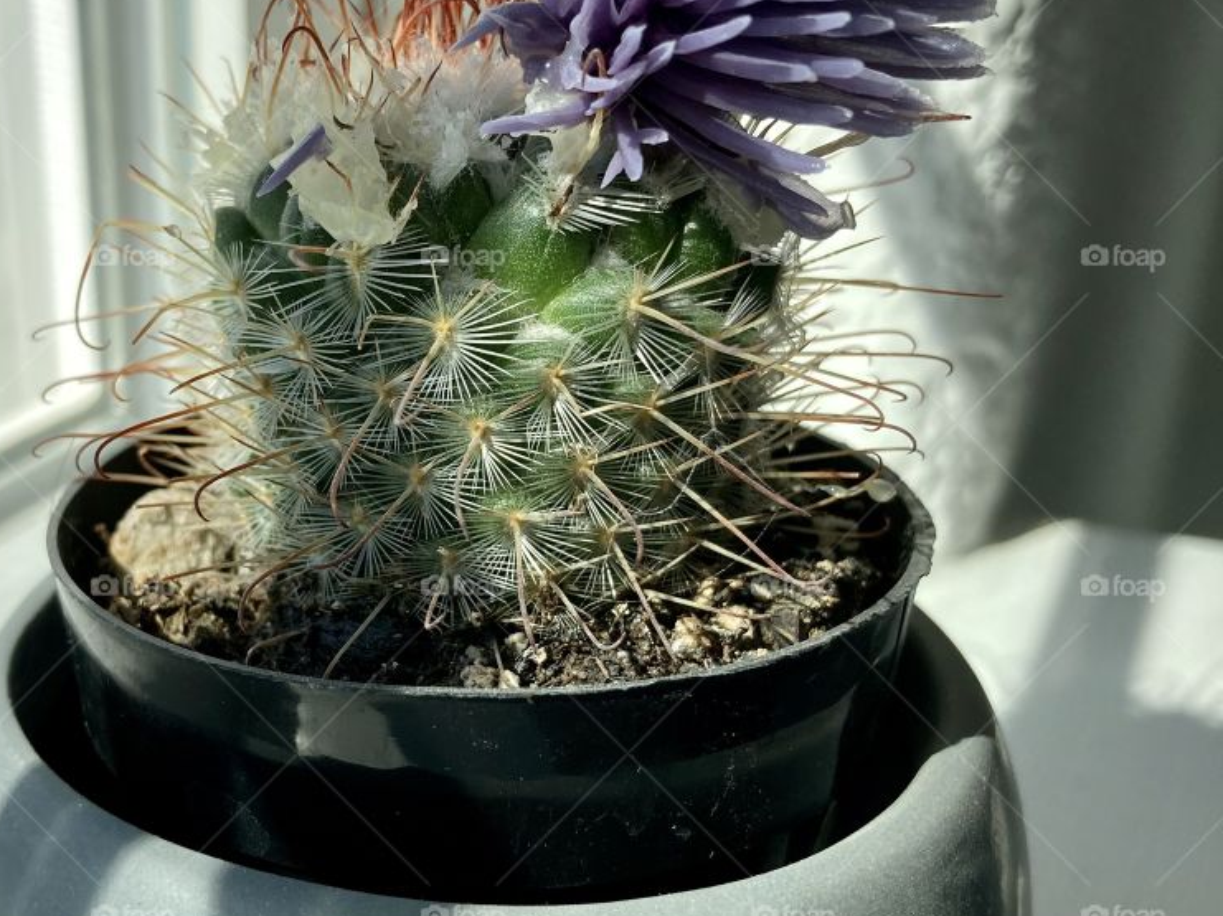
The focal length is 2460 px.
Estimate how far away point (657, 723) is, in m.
0.229
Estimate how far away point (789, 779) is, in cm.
24.1
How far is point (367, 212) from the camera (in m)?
0.232
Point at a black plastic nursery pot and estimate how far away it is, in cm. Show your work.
Pixel: (486, 748)
Edges: (88, 730), (885, 768)
Apparent size = √((885 − 88)² + (768 − 730)²) = 798 px
Actual size ≈ 7.7 cm
Distance = focal length × actual size / apparent size = 2460 × 7.7 / 798 = 23.7 cm
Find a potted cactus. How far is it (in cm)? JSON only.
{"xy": [515, 657], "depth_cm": 23.9}
